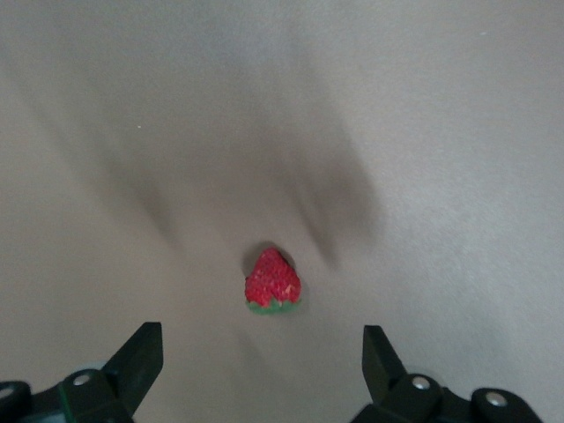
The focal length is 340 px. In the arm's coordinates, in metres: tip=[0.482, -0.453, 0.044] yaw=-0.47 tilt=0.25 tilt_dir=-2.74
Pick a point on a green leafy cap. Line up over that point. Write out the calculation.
Green leafy cap: at (275, 307)
Where the gripper would land: (274, 311)
Offset right in the image ≈ 0.000 m
Offset up in the image ≈ 0.004 m
Image right, in the arm's axes = (cos(yaw), sin(yaw)) = (cos(-0.47), sin(-0.47)) = (0.892, -0.453)
Image up, in the arm's axes = (-sin(yaw), cos(yaw)) = (0.453, 0.892)
Move = offset right · image right + offset up · image up = 0.000 · (0.892, -0.453) + 0.004 · (0.453, 0.892) = (0.002, 0.004) m
Goal = tip + move = (0.482, -0.453) + (0.002, 0.004) = (0.484, -0.449) m
Length of the move = √(0.002² + 0.004²) = 0.004 m
Lined up before moving (within 0.02 m)? 0.004 < 0.02, so yes
